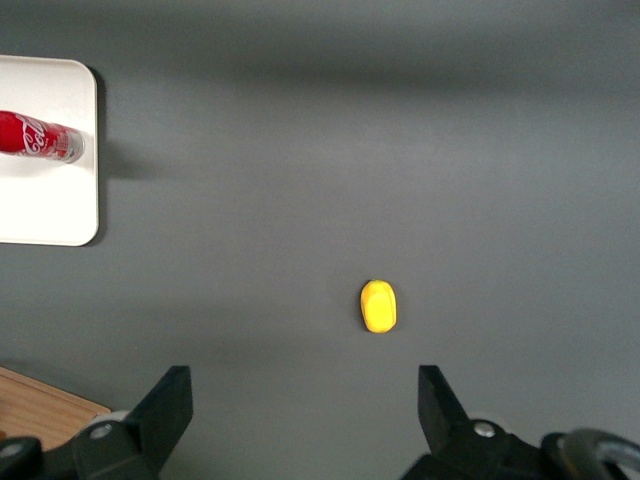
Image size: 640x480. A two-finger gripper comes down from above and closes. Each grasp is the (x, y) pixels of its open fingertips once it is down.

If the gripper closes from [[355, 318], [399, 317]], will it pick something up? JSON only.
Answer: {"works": true}

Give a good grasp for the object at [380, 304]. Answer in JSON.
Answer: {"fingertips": [[353, 303], [399, 302]]}

